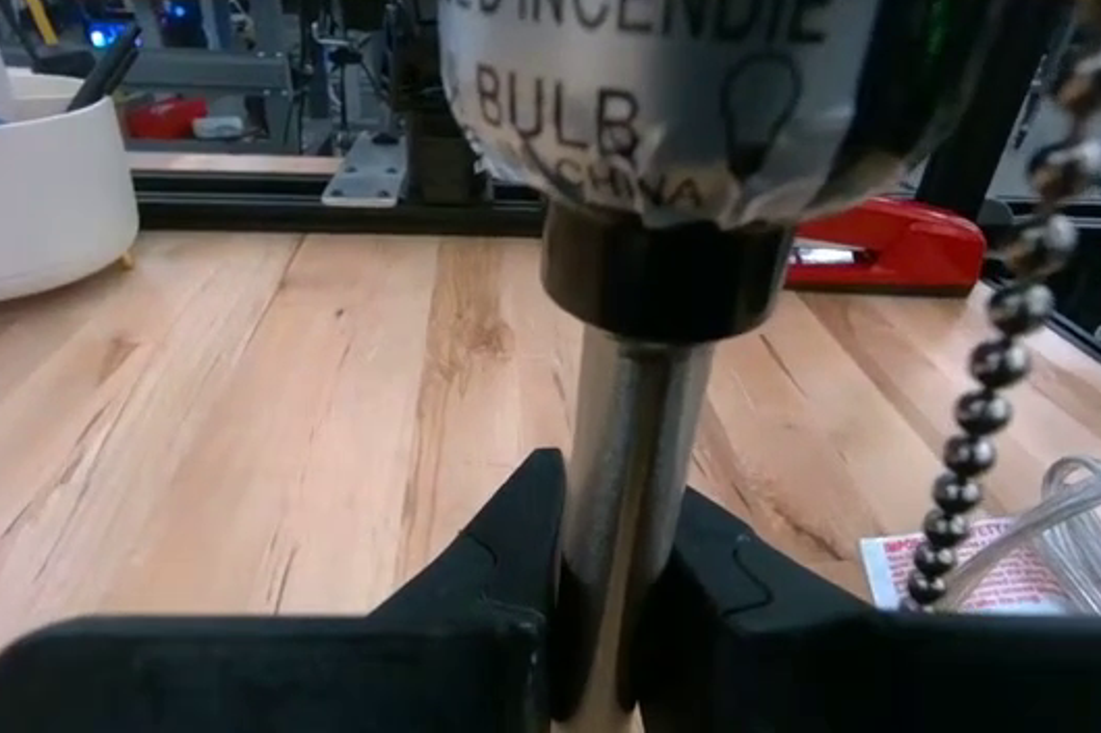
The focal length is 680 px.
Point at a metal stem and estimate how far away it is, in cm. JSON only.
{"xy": [642, 378], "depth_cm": 6.1}
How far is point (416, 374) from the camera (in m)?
0.310
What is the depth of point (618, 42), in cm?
4.7
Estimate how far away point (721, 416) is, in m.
0.296
